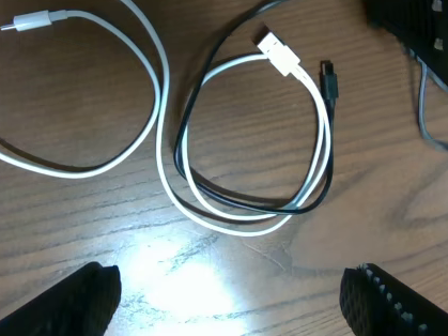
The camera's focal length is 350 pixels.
- TCP correction for the white plug at 39,19: left: 3.9 in and up: 2.3 in
- remaining stroke from the fingertips to the white plug at 39,19: 4.7 in
